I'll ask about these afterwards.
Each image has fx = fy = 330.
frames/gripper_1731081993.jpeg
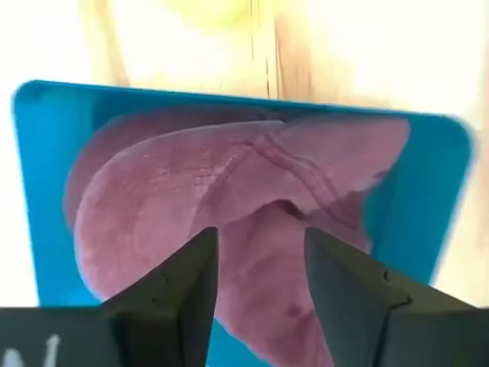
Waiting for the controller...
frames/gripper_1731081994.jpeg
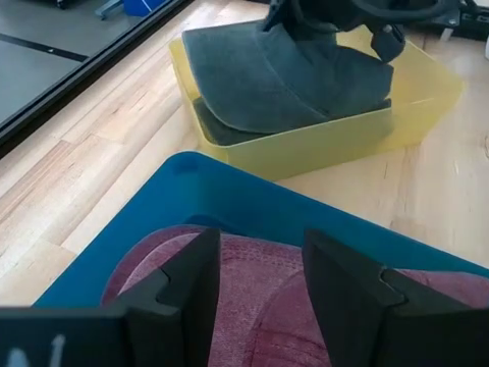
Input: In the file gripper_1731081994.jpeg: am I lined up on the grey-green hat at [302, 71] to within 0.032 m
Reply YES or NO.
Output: NO
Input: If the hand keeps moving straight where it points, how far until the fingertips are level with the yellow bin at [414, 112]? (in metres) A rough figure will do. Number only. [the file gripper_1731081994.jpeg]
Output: 0.22
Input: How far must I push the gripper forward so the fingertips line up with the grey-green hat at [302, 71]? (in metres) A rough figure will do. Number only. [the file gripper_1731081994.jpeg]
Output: 0.23
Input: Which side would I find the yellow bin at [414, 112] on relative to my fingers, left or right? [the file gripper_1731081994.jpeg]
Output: right
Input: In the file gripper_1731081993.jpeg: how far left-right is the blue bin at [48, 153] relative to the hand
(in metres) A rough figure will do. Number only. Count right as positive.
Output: -0.14
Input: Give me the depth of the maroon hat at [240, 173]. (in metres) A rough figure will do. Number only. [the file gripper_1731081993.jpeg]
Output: 0.19
